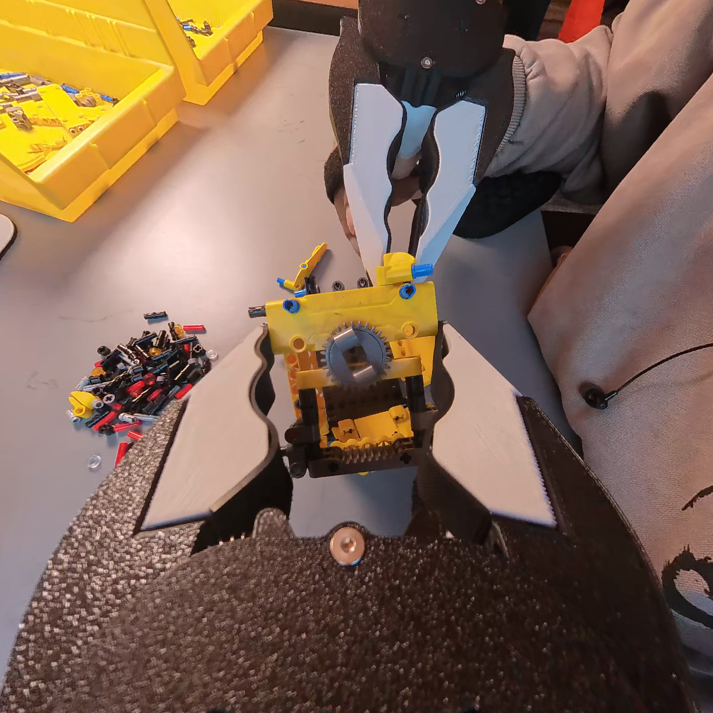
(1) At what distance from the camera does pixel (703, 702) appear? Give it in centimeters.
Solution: 19.0 cm
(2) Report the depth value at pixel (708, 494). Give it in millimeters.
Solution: 153 mm
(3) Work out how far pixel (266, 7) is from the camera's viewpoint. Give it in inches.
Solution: 16.1 in
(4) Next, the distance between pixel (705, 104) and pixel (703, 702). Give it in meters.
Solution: 0.371 m
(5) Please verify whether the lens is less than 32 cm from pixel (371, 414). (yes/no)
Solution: yes
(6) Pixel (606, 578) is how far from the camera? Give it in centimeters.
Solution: 5.2 cm
